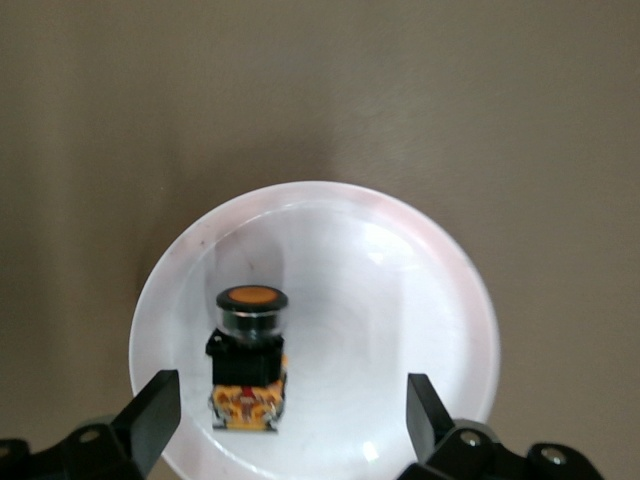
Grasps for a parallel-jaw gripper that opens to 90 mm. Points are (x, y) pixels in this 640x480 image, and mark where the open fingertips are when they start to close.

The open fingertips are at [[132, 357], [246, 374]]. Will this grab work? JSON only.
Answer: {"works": false, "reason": "finger_hits_object"}

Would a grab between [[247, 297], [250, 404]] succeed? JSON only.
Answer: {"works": false, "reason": "too_narrow"}

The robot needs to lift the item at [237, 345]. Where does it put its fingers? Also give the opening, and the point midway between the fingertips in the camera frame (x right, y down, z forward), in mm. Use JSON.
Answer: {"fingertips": [[191, 349], [306, 354]], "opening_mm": 59, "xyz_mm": [-38, 57, 200]}

